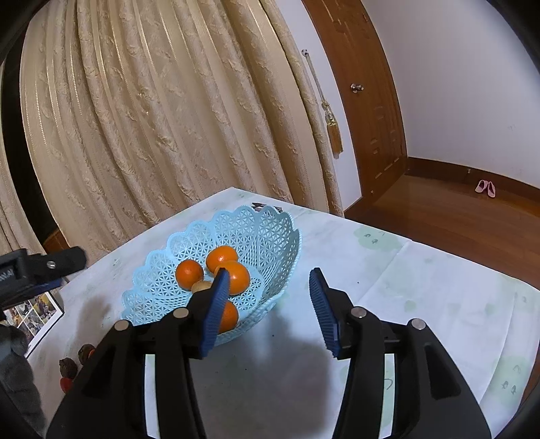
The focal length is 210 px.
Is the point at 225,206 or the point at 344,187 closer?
the point at 225,206

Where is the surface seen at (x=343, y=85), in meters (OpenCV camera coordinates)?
(0.508, -0.924, 1.121)

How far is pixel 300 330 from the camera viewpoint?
0.523ft

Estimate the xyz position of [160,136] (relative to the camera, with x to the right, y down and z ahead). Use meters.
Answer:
(-0.354, -0.279, 0.576)

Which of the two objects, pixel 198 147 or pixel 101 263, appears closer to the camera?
pixel 101 263

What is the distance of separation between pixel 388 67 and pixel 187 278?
94.76 inches

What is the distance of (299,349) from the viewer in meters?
0.143

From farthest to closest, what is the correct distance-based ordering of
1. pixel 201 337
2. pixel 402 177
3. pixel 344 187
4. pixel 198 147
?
pixel 402 177 → pixel 344 187 → pixel 198 147 → pixel 201 337

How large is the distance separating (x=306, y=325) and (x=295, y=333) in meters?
0.012

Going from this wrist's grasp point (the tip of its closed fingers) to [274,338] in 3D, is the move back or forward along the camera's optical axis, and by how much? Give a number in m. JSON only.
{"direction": "forward", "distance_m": 0.031}

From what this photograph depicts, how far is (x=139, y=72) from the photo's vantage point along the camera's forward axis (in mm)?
451

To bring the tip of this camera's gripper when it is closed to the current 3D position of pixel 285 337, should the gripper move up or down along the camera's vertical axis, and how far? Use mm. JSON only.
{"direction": "down", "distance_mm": 62}

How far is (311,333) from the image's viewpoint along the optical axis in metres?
0.153

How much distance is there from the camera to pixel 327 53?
3.240 feet

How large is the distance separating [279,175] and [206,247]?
2.126ft

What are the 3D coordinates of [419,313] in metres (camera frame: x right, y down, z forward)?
(0.126, 0.076, 0.126)

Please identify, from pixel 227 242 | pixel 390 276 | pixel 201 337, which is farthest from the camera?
pixel 227 242

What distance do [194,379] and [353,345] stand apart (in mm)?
156

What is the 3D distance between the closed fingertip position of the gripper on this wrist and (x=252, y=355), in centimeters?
8.1

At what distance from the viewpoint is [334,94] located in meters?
1.095

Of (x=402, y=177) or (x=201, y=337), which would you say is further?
(x=402, y=177)

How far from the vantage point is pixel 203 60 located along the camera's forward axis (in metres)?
0.573

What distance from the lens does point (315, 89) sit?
3.274 feet

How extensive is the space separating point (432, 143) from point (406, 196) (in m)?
0.723

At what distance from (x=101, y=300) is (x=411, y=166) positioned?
2.614 meters

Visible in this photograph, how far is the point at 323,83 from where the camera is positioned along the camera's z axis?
3.377 feet

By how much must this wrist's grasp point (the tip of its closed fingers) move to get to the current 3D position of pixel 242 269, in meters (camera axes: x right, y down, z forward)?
(-0.028, 0.013, 0.080)
